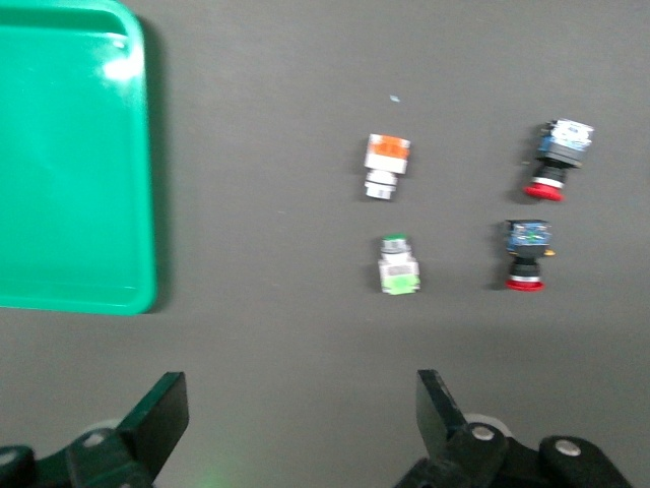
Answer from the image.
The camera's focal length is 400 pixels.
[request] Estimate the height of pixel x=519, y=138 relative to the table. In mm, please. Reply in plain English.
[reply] Its height is 0 millimetres.
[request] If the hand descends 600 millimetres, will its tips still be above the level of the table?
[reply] No.
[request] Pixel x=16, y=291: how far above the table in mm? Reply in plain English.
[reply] Its height is 19 millimetres.
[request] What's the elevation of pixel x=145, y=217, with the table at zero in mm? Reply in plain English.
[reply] It's 31 millimetres up.
